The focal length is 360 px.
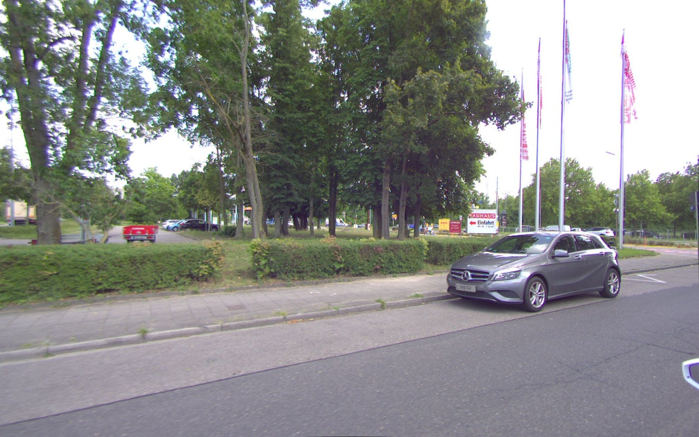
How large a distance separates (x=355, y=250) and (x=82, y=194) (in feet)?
24.4

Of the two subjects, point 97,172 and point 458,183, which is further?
point 458,183

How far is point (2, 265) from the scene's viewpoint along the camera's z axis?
5887 mm

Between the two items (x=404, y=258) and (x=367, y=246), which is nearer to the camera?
(x=367, y=246)

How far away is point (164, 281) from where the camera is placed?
7.20 meters

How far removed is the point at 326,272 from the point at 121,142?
6.64 meters

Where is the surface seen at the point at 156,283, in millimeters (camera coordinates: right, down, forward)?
(-3880, 1178, 7089)

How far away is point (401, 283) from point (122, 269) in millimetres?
5889

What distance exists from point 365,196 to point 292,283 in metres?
17.7

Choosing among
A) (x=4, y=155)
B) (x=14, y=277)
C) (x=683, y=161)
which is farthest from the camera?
(x=683, y=161)

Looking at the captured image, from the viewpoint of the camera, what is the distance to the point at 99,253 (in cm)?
667

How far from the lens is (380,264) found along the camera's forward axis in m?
9.87

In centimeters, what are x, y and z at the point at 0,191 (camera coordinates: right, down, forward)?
(-2366, -191, 2412)

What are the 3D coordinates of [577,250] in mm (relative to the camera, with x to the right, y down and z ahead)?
(4568, 572, 7249)

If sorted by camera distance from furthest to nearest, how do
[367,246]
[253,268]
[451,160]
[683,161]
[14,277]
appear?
[683,161] > [451,160] > [367,246] > [253,268] > [14,277]

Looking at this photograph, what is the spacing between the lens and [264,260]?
8.40 metres

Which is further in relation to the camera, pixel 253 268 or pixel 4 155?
pixel 4 155

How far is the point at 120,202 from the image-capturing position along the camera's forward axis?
1028 cm

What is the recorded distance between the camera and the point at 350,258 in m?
9.22

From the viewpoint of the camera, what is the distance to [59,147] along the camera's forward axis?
38.9 feet

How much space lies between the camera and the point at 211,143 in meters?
30.7

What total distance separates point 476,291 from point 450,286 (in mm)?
647

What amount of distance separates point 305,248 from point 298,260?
1.03 feet
